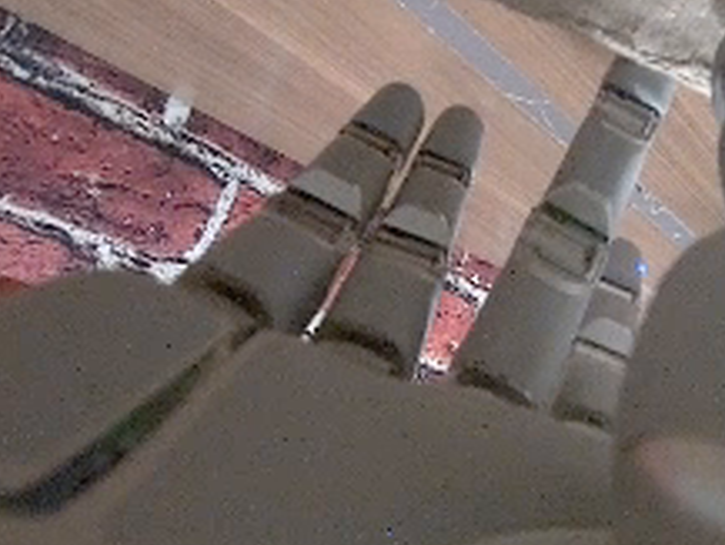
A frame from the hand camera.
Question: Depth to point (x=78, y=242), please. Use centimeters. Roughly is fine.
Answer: Approx. 46 centimeters.

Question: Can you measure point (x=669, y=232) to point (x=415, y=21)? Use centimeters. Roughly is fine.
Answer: Approx. 20 centimeters.

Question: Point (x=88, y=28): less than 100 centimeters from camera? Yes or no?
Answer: Yes.

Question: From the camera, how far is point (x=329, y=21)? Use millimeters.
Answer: Approx. 276 millimeters.

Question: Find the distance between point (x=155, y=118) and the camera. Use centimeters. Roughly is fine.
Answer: Approx. 47 centimeters.

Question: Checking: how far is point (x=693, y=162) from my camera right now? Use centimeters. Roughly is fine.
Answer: Approx. 27 centimeters.

